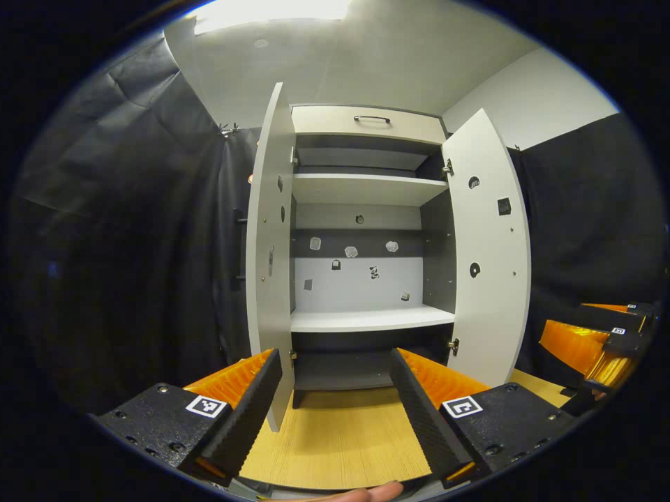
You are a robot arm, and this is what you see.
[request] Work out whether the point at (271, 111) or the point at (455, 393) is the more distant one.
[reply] Ranking the point at (271, 111) and the point at (455, 393) by depth, the farther comes out as the point at (271, 111).
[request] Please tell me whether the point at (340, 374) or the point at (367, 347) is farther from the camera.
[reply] In this photo, of the point at (340, 374) and the point at (367, 347), the more distant one is the point at (367, 347).
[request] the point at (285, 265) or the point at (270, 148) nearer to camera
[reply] Between the point at (285, 265) and the point at (270, 148), the one more in the foreground is the point at (270, 148).
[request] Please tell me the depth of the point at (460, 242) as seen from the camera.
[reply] The range from the camera to the point at (460, 242) is 51.6 cm.
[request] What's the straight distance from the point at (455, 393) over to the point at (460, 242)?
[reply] The real-world distance between the point at (455, 393) and the point at (460, 242) is approximately 52.5 cm.
